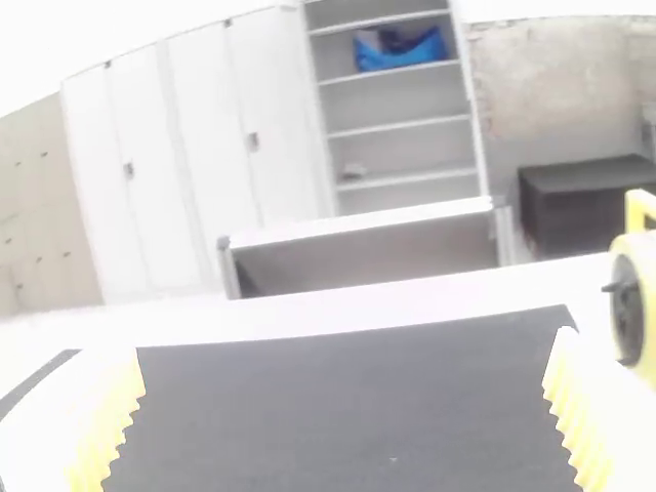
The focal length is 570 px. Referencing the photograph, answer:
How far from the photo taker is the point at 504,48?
11.592 ft

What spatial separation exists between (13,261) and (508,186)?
13.412 feet

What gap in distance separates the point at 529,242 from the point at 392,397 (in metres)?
2.84

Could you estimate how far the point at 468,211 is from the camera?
1445 mm

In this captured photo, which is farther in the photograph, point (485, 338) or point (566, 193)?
point (566, 193)

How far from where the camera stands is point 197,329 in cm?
107.5

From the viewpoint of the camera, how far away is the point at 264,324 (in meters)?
1.04

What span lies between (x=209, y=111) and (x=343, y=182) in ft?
3.35

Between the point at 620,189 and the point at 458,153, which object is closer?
the point at 620,189

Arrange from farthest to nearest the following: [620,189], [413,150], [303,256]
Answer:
1. [413,150]
2. [620,189]
3. [303,256]

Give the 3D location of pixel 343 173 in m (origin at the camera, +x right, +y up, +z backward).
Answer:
(0.057, 0.562, -3.827)

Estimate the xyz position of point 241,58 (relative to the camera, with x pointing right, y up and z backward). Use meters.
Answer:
(-0.605, 1.272, -3.411)

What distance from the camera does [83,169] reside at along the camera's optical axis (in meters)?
3.83

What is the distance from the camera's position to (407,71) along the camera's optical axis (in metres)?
3.50

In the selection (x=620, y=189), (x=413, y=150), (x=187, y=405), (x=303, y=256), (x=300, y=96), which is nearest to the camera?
(x=187, y=405)

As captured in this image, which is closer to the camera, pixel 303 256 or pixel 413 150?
pixel 303 256

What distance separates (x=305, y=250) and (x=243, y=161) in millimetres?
2229

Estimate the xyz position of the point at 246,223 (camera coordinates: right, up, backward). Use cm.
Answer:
(-59.0, 21.7, -374.1)

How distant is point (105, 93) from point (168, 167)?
77.5cm

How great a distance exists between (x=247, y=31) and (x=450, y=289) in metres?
2.87

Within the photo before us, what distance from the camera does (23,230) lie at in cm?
408.3

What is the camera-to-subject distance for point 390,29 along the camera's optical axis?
135.71 inches

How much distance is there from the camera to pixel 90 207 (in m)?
3.91
